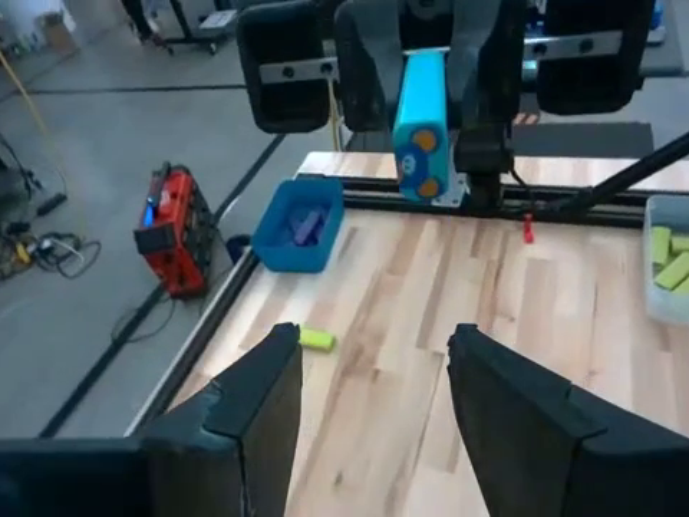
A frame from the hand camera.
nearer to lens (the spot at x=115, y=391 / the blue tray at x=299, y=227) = The blue tray at x=299, y=227
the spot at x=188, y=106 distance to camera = 3.55 m
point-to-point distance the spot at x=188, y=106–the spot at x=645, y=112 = 2.99 m
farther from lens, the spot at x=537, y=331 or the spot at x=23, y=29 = The spot at x=23, y=29
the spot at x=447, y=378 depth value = 0.61 m
